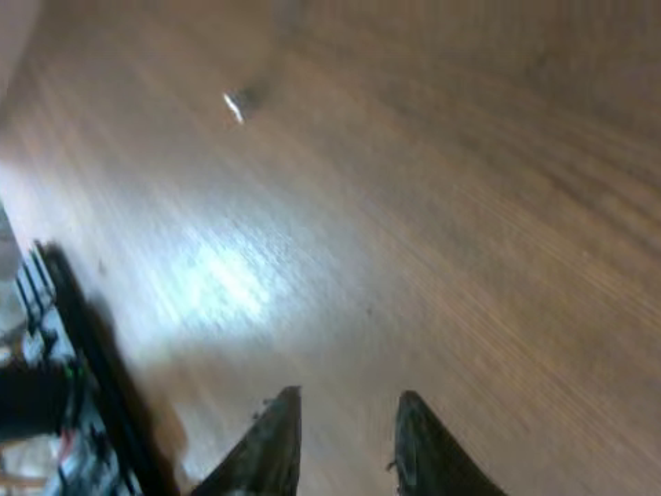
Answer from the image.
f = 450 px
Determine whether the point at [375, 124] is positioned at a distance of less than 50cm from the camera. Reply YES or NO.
YES.

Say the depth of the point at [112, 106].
About 49.8cm.

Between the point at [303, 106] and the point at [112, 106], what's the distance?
About 28.6cm.

